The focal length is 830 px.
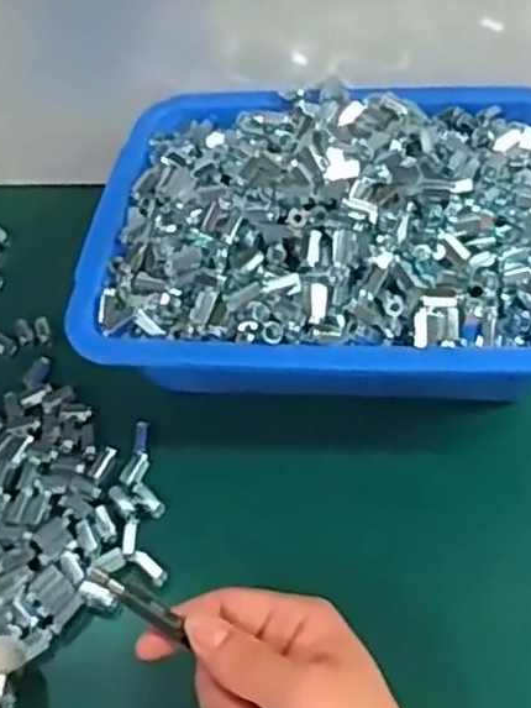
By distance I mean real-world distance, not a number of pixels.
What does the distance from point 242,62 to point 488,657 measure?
0.414m

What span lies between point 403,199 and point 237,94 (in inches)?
7.23

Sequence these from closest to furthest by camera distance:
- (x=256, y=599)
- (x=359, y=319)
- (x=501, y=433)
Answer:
(x=256, y=599)
(x=359, y=319)
(x=501, y=433)

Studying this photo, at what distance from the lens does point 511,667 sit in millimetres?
456

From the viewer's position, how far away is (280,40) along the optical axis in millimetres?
564

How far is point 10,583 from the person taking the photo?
0.503 metres

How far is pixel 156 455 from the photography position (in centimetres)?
53.7

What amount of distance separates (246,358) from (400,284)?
0.312 feet

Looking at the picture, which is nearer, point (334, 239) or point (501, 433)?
point (334, 239)

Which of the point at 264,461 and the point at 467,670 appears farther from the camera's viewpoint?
the point at 264,461

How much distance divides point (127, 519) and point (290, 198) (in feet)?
0.703

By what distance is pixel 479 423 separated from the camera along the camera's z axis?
52.7cm

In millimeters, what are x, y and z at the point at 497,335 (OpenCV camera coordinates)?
(128, -11, 450)

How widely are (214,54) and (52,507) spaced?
324 millimetres

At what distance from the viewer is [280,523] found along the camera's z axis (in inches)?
20.71

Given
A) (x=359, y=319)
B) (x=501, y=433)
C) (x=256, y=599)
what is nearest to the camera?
(x=256, y=599)

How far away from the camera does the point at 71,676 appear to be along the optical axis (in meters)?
0.473

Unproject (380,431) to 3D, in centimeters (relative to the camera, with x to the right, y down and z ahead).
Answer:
(7.7, 4.9, 54.6)

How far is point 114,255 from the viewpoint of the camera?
0.520m

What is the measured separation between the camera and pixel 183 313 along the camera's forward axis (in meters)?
0.480

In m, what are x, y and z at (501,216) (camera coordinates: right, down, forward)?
(0.141, -0.082, 0.476)

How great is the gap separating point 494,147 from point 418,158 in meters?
0.063

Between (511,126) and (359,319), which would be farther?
(511,126)
